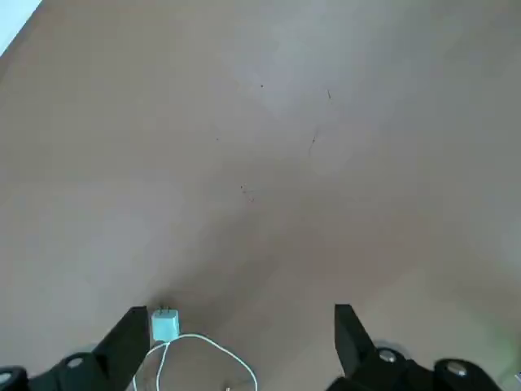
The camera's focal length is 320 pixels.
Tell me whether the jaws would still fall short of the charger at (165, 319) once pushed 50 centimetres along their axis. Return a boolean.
false
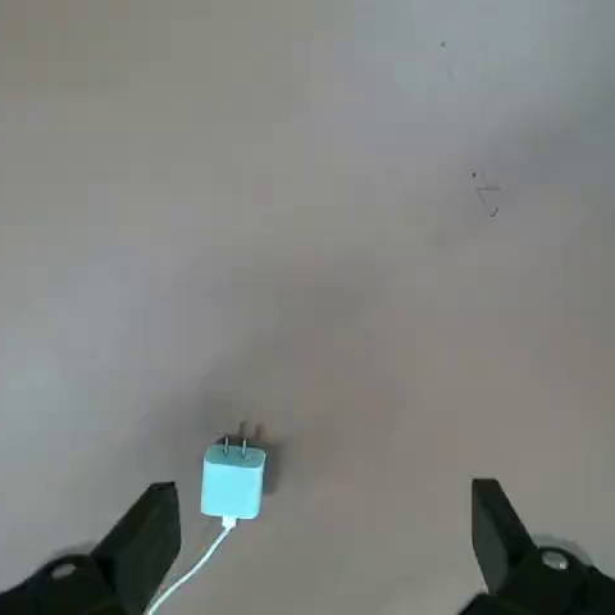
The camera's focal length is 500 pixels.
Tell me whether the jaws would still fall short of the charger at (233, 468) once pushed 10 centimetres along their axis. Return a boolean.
true
